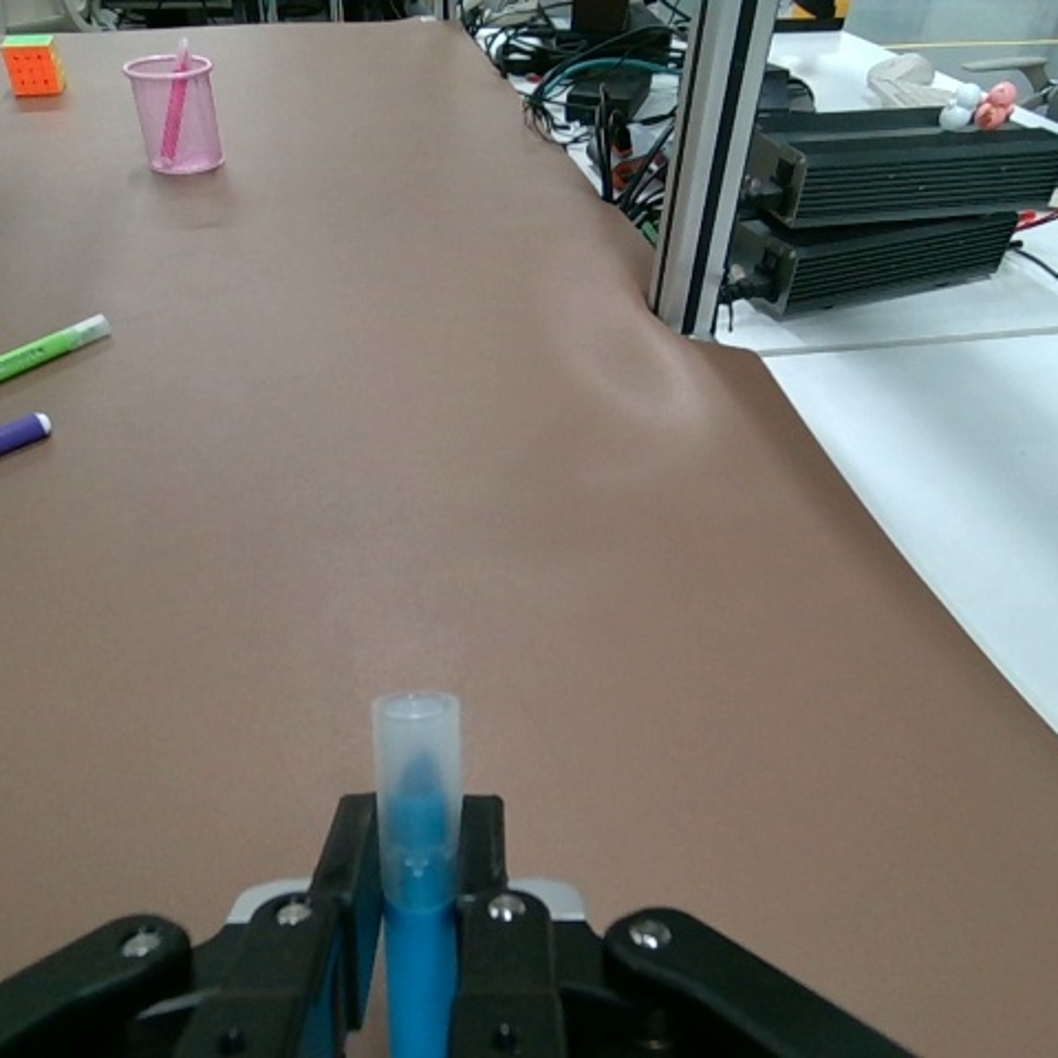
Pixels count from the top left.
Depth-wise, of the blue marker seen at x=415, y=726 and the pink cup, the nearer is the blue marker.
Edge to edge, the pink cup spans 7.7 centimeters.
